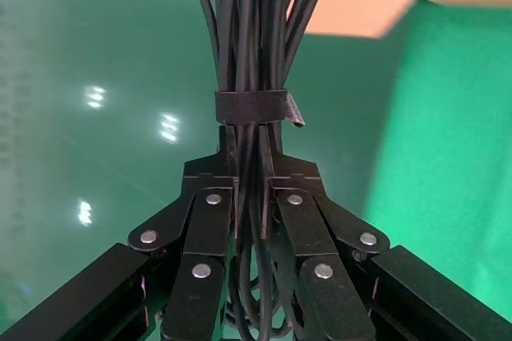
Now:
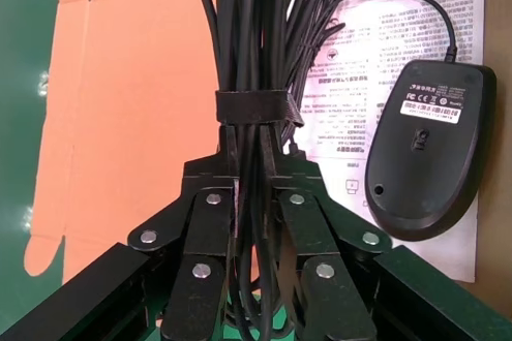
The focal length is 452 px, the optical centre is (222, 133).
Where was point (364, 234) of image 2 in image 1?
on the gripper
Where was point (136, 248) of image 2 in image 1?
on the gripper
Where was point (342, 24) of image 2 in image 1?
out of view
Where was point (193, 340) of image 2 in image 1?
on the gripper
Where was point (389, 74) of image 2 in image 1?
out of view
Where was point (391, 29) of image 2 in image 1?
out of view
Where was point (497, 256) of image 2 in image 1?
out of view
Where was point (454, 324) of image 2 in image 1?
on the gripper
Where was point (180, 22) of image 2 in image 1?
out of view
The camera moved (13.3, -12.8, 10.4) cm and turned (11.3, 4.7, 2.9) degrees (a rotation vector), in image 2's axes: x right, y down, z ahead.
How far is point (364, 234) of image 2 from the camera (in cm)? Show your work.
In image 1: it moves with the camera, so can't triangulate
Depth ~ 11.3 cm
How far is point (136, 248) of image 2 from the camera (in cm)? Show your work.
In image 1: it moves with the camera, so can't triangulate
Depth ~ 10.6 cm
